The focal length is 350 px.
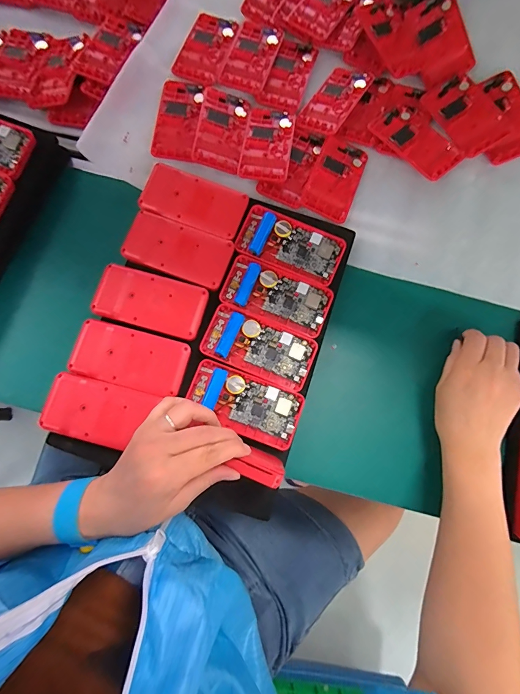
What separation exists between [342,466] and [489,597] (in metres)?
0.16

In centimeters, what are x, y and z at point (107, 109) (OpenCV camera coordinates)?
(-18.5, -28.9, 42.5)

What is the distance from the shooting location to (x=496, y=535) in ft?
1.04

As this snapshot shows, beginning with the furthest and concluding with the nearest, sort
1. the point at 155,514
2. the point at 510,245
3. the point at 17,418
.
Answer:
the point at 17,418, the point at 510,245, the point at 155,514

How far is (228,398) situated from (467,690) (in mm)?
310

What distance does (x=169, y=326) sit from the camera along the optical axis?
1.264 feet

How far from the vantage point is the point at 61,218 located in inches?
17.44

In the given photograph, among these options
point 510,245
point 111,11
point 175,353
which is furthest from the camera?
point 111,11

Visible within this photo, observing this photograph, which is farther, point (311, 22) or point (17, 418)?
point (17, 418)

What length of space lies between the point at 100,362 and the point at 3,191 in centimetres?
22.0

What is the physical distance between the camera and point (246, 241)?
41.4 centimetres

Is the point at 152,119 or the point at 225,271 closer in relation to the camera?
the point at 225,271

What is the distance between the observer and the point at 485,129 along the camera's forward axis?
44.2 cm

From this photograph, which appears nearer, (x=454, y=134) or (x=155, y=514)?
(x=155, y=514)

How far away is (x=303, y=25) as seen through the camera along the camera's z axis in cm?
48.7

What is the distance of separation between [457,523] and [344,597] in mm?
851

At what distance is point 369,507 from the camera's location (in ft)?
1.85

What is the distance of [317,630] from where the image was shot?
0.97 metres

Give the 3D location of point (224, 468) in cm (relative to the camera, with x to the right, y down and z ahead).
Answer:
(-3.1, 10.8, 31.0)

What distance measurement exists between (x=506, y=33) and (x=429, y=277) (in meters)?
0.33

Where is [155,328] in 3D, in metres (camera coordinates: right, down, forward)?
(-0.115, -0.021, 0.384)

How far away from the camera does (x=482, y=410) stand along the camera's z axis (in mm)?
346

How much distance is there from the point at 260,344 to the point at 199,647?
26.1cm
